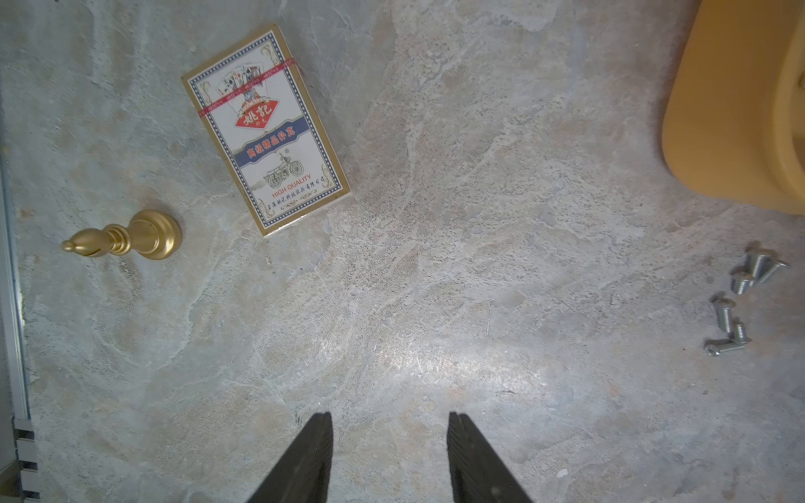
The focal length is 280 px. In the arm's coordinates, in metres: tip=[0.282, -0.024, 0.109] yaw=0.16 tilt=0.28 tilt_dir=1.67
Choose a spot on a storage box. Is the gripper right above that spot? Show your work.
Storage box: pixel (250, 97)
Where the gripper would land: (392, 311)
Gap right in the image ≈ -0.074 m
Gap up in the image ≈ 0.119 m
Image right, in the arm's axes = (cos(yaw), sin(yaw)) = (cos(0.16), sin(0.16)) = (0.987, 0.159)
Image up, in the arm's axes = (-sin(yaw), cos(yaw)) = (-0.159, 0.987)
Move = gap right * image right + gap up * image up = -0.074 * (0.987, 0.159) + 0.119 * (-0.159, 0.987) = (-0.092, 0.106) m
Target = tip + move = (0.282, -0.024) + (-0.092, 0.106) = (0.190, 0.082) m
Distance to move = sqrt((-0.092)^2 + 0.106^2) = 0.140 m
Lined up (within 0.02 m)? 0.140 >= 0.02, so no
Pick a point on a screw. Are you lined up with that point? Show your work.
Screw: pixel (722, 304)
Where the gripper would land: (392, 311)
Gap right in the image ≈ 0.219 m
Gap up in the image ≈ 0.004 m
Image right, in the arm's axes = (cos(yaw), sin(yaw)) = (cos(0.16), sin(0.16)) = (0.987, 0.159)
Image up, in the arm's axes = (-sin(yaw), cos(yaw)) = (-0.159, 0.987)
Move = gap right * image right + gap up * image up = 0.219 * (0.987, 0.159) + 0.004 * (-0.159, 0.987) = (0.216, 0.039) m
Target = tip + move = (0.282, -0.024) + (0.216, 0.039) = (0.498, 0.015) m
Distance to move = sqrt(0.216^2 + 0.039^2) = 0.219 m
Lined up (within 0.02 m)? 0.219 >= 0.02, so no
